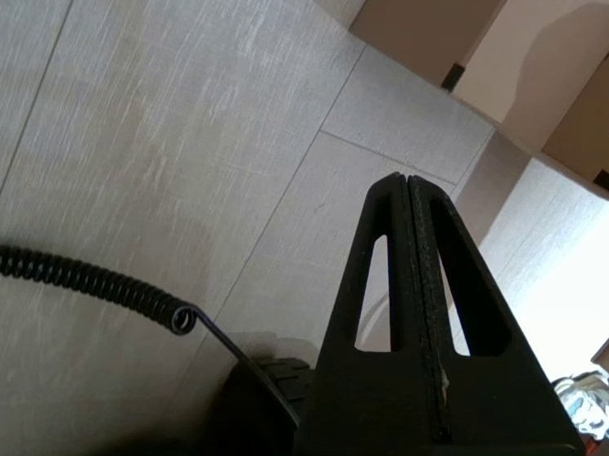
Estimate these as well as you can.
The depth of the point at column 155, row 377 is 52.6 cm.
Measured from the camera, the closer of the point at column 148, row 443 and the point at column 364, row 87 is the point at column 364, row 87.
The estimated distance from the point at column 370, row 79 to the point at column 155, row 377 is 34.1 cm.
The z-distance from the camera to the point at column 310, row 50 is 40.4 cm.
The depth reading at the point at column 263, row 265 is 50.6 cm.
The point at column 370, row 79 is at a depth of 44.2 cm.
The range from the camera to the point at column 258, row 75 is 39.8 cm.
